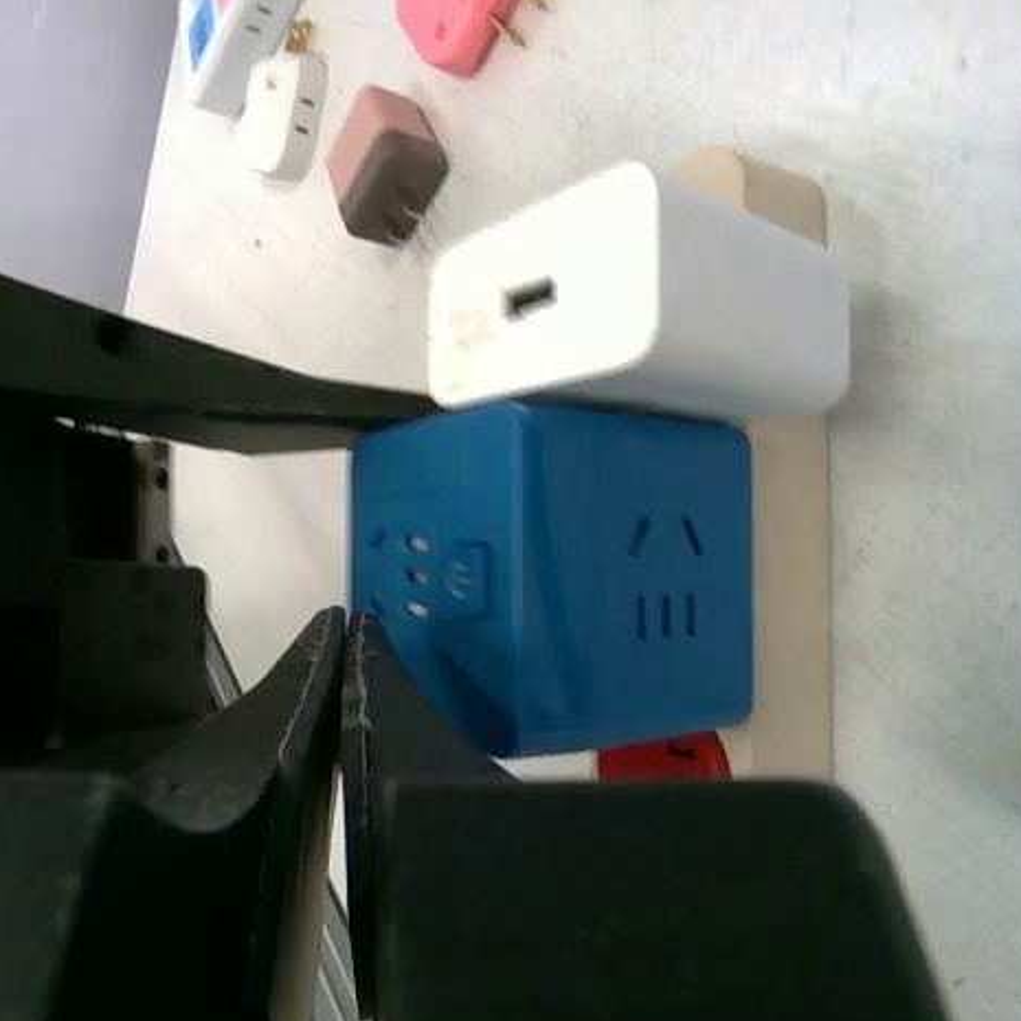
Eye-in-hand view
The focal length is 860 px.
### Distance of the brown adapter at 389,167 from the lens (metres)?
Approx. 0.32 m.

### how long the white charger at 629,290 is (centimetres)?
Approx. 8 cm.

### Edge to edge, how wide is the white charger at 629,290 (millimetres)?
Approx. 37 mm.

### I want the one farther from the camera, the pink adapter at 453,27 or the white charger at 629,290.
The pink adapter.

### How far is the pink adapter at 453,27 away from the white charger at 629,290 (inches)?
Approx. 9 in.

